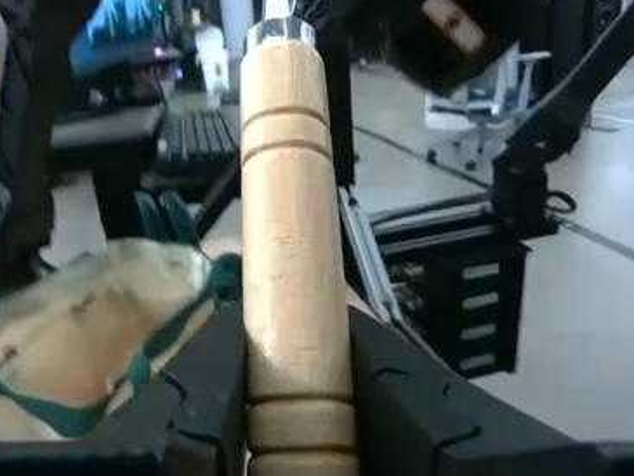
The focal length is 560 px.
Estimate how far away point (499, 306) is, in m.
0.739
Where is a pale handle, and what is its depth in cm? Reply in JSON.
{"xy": [290, 224], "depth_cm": 9.5}
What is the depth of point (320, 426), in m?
0.082
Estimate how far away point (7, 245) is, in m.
0.527
